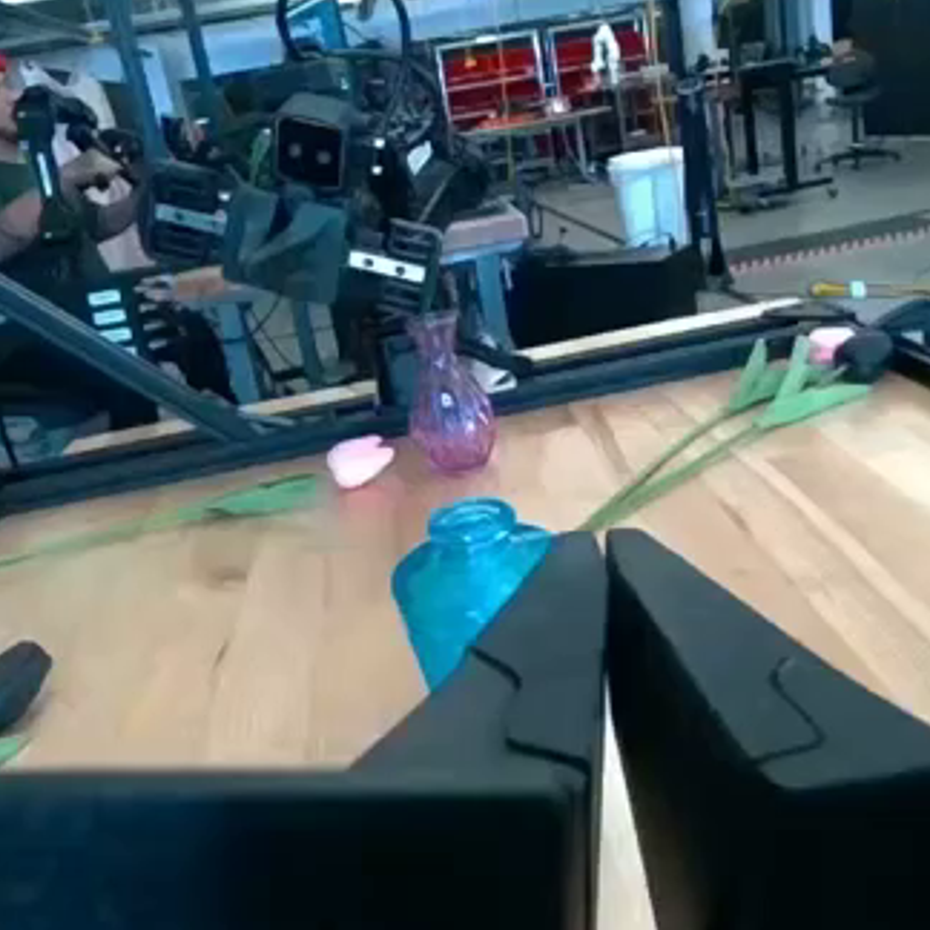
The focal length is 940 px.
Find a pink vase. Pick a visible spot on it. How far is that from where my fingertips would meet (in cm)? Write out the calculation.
Where the fingertips would meet: pixel (587, 585), depth ≈ 10.9 cm
Pink vase: pixel (452, 409), depth ≈ 65.6 cm
Ahead = object depth - fingertip depth = 65.6 - 10.9 = 54.7 cm
Right of the fingertips ≈ -4.2 cm
Down from the fingertips ≈ -3.1 cm
Total distance = √(ahead² + right² + down²) = √(54.7² + (-4.2)² + (-3.1)²) = 54.9 cm
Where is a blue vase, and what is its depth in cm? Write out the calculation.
Location: (457, 575)
Opposite edges: (408, 635), (509, 507)
Span in pixels = √((509 - 408)² + (635 - 507)²) = 163 px
True span ≈ 6.1 cm
Distance = focal length × true span / span in pixels = 940 × 6.1 / 163 = 35.2 cm
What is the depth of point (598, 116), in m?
4.788
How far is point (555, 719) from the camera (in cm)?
6.4
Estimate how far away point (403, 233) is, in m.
0.573
